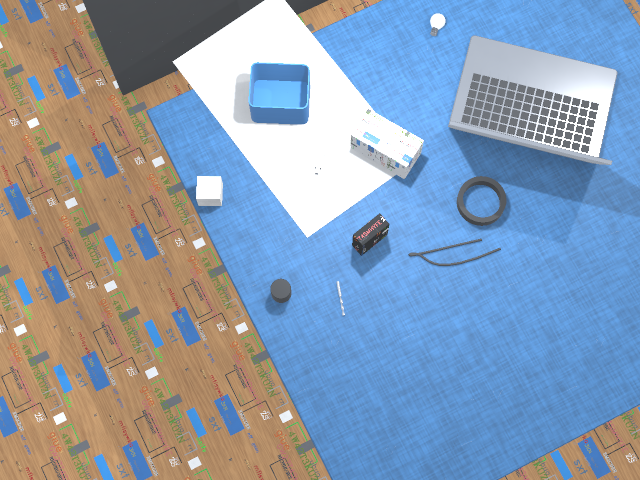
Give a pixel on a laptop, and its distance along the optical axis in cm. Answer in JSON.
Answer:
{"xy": [534, 99], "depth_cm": 242.8}

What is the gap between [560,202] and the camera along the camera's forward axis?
2.381m

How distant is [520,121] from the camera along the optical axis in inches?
95.09

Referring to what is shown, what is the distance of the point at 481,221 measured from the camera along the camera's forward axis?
92.36 inches

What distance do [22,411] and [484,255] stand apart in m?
1.267

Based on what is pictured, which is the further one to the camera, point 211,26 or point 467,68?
point 211,26

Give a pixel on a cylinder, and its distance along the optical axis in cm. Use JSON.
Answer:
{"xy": [281, 290], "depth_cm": 229.6}

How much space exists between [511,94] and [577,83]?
0.456ft

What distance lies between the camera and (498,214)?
235.0cm

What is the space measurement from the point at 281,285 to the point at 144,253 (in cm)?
82.5

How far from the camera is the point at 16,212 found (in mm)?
3064

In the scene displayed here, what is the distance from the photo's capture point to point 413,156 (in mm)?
2329

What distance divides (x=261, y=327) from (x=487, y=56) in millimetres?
731

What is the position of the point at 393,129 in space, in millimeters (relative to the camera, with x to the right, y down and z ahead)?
(145, -218, 2344)

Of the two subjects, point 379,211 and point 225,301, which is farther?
point 225,301

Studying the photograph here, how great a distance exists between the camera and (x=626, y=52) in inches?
97.25

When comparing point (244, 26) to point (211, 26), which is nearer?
point (244, 26)

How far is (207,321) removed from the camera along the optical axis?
298.3 cm

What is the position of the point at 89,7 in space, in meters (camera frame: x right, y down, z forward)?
(-0.518, -0.523, 2.670)
